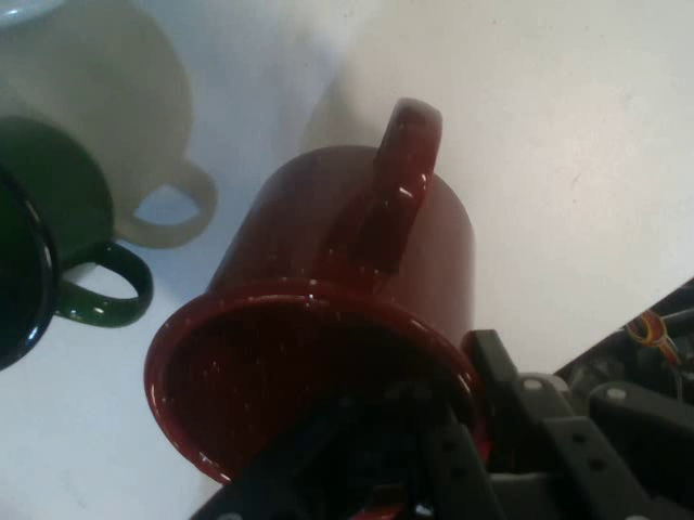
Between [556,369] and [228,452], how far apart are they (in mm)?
189

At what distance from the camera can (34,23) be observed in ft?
0.88

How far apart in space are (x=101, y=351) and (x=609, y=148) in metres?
0.25

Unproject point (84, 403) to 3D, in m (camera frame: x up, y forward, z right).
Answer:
(-0.072, 0.329, -0.131)

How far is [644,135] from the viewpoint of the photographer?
0.935 feet

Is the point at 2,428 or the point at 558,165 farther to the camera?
the point at 2,428

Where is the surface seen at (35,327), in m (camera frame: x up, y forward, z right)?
(-0.024, 0.228, -0.108)

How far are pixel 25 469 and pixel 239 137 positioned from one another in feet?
0.69

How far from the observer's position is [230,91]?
10.95 inches

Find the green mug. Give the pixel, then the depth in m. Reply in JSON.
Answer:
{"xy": [43, 248], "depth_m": 0.219}

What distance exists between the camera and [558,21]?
26.9cm

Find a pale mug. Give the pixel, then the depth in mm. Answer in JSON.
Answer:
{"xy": [97, 96], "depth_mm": 279}

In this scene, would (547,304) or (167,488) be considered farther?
(167,488)

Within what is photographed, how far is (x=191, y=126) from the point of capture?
0.28m

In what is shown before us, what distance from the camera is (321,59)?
0.898 feet

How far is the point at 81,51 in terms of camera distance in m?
0.27

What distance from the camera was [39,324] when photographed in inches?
8.97

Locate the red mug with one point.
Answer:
(347, 315)

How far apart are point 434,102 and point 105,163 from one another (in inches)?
5.70

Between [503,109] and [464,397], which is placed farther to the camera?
[503,109]
